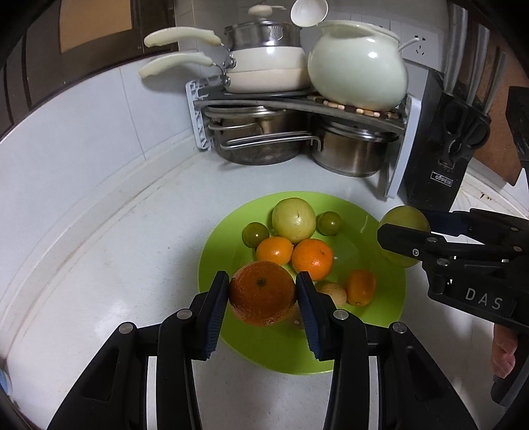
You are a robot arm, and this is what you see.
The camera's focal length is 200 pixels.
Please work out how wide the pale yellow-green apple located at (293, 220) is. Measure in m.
~0.048 m.
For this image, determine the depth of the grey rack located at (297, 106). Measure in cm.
~25.2 cm.
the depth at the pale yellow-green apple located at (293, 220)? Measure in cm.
~20.4 cm.
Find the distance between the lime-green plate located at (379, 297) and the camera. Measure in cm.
~16.5 cm.
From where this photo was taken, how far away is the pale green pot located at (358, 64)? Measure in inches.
~6.6 in.
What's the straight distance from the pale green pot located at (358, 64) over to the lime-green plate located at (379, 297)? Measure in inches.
~10.5 in.
